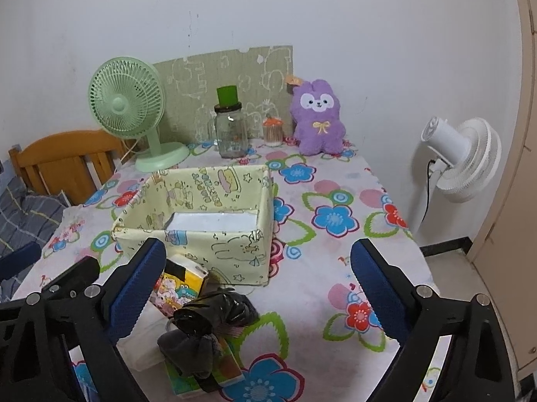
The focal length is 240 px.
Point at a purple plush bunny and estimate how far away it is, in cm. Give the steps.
Location: (314, 109)
Opposite edges: (295, 121), (339, 115)
Size in the image = sqrt((339 - 295)^2 + (121 - 115)^2) = 44 px
Physical size: about 11.8 cm
Depth = focal length * physical size / size in the image = 240 * 11.8 / 44 = 64.4 cm
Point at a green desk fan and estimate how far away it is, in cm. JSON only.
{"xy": [127, 97], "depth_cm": 47.4}
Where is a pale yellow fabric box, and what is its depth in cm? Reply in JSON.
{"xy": [236, 257], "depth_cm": 25.5}
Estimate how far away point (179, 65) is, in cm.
65.1
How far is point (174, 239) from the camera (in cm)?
25.0
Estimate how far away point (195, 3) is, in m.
0.55
